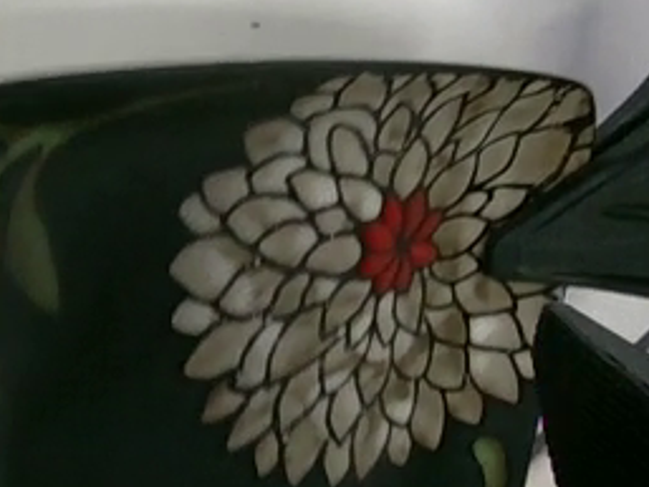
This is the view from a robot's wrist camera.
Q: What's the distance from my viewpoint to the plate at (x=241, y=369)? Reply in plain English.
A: In camera coordinates, the plate at (x=241, y=369) has a depth of 240 mm.
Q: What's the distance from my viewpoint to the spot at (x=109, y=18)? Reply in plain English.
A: In camera coordinates, the spot at (x=109, y=18) has a depth of 253 mm.
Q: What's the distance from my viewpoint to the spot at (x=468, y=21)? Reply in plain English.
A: In camera coordinates, the spot at (x=468, y=21) has a depth of 345 mm.
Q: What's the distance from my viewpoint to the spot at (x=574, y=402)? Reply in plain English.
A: In camera coordinates, the spot at (x=574, y=402) has a depth of 128 mm.
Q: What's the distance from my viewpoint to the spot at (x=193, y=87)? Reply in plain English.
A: In camera coordinates, the spot at (x=193, y=87) has a depth of 210 mm.
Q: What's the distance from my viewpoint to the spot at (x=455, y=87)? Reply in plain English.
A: In camera coordinates, the spot at (x=455, y=87) has a depth of 244 mm.
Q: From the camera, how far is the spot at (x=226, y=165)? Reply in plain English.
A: The range from the camera to the spot at (x=226, y=165) is 220 mm.
